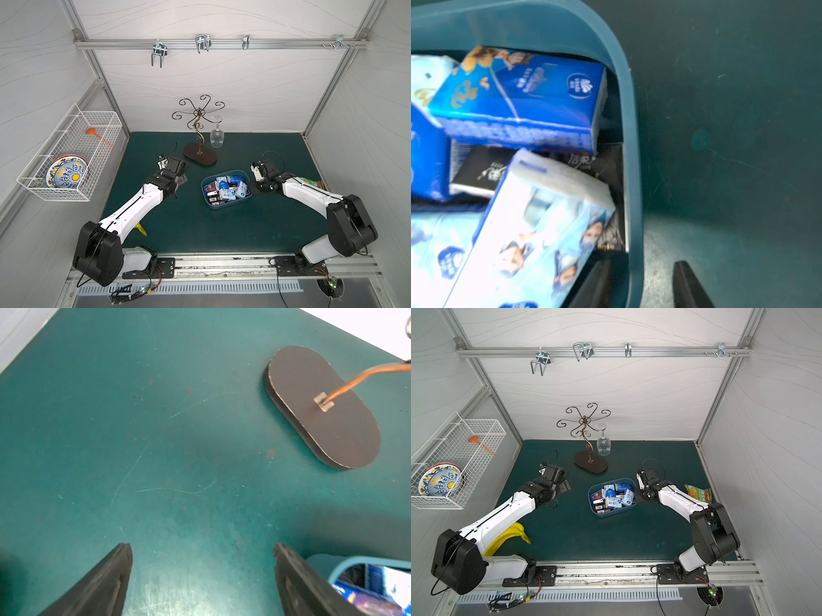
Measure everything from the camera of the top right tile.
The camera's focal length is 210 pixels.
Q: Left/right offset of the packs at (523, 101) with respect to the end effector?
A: 5.3 cm to the left
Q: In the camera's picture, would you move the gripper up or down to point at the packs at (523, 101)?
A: Up
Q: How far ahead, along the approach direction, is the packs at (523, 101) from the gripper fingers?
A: 4.0 cm
